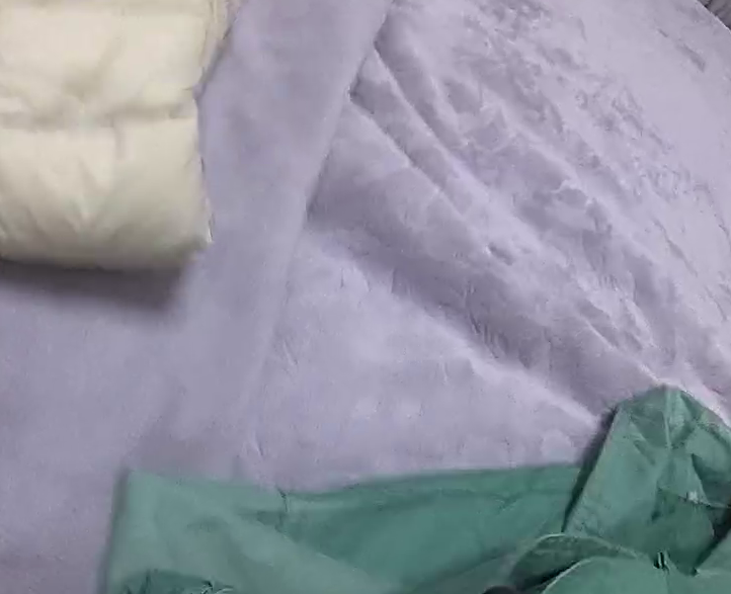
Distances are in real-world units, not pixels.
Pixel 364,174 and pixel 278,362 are twelve centimetres apart.
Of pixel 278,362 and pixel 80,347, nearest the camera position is pixel 80,347.
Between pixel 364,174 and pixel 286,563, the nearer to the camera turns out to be pixel 286,563.
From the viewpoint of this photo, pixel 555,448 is twenty-eight centimetres away.
